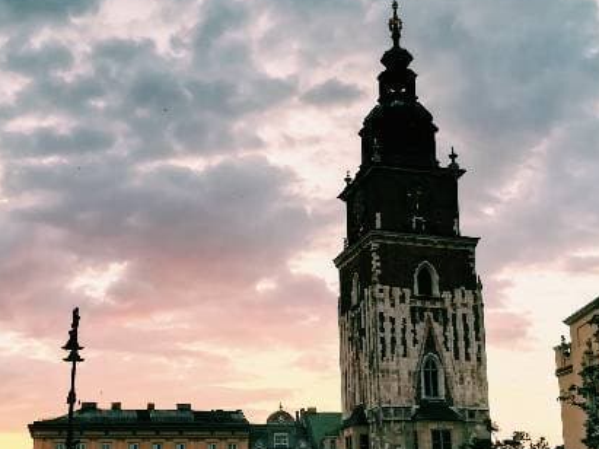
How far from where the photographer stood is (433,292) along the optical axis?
7913 cm

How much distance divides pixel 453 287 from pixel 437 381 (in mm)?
8317

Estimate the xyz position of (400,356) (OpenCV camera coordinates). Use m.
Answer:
(8.28, 10.89, 76.06)

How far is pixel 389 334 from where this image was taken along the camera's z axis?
76.5 meters

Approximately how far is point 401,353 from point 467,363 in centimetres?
583

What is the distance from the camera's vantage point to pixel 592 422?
64.3 ft

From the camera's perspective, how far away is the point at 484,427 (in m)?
75.6

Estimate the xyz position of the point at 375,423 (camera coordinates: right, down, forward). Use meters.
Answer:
(6.11, 16.04, 74.12)

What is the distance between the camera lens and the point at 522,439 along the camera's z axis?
2748 inches

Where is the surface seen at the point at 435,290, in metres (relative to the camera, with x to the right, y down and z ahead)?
(11.57, 5.71, 79.13)

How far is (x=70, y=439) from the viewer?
3015cm

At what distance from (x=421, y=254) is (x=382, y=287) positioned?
509cm

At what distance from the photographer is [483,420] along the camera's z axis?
249 ft

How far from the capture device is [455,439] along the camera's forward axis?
243 ft

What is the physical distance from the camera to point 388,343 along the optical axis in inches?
3001
